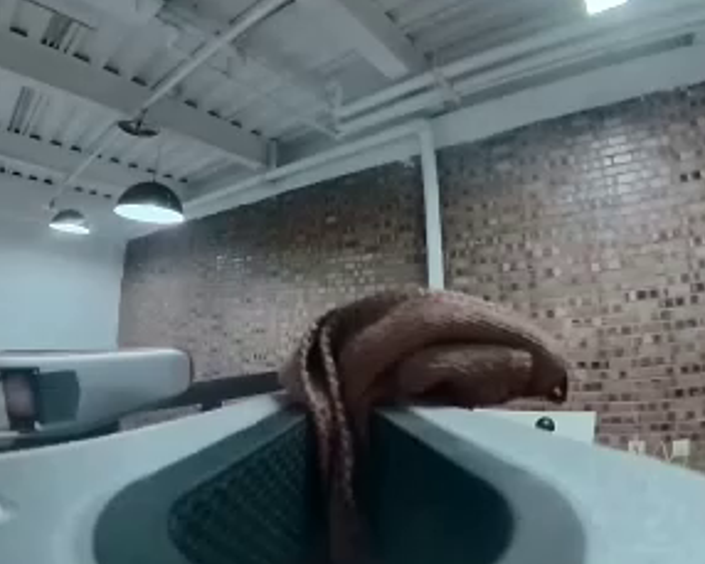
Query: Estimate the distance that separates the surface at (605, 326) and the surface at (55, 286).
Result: About 6.26m apart.
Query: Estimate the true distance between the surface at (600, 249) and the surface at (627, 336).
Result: About 0.50m apart.
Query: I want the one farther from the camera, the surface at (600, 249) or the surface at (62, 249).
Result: Probably the surface at (62, 249).
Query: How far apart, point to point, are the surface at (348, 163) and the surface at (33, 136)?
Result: ~3.51m
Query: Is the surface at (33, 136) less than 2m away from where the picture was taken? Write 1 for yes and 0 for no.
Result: 0
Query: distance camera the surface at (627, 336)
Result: I'd estimate 1.77m.
